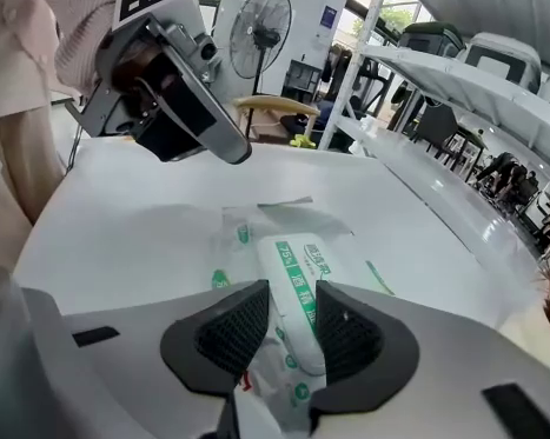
Can you tell me which is farther away, pixel (199, 285) or pixel (289, 153)?
=> Pixel (289, 153)
Can you tell me which is farther away, pixel (152, 252) or pixel (362, 85)?
=> Pixel (362, 85)
Can you tell me which is farther away, pixel (242, 94) or pixel (238, 205)?
=> Pixel (242, 94)
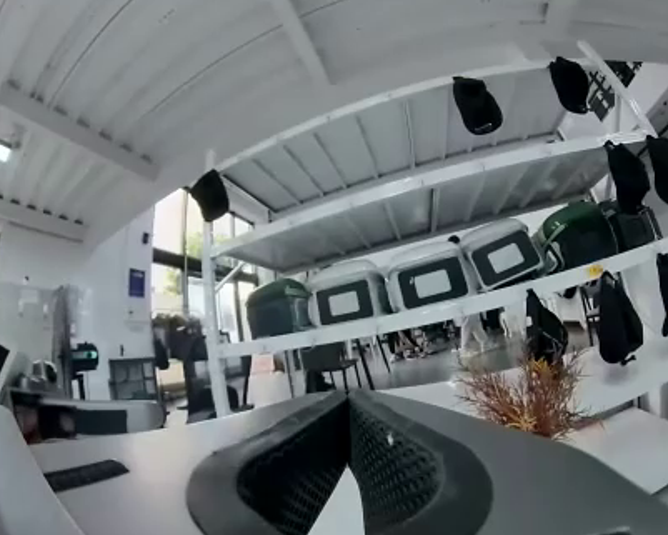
Can you tell me which is farther away, pixel (543, 227) or pixel (325, 364)?
=> Pixel (325, 364)
Can you tell me which is farther away, pixel (127, 182) or pixel (453, 280)?
=> Pixel (127, 182)
Can you tell me which is farther away, pixel (345, 54) or pixel (563, 197)?
=> Pixel (345, 54)
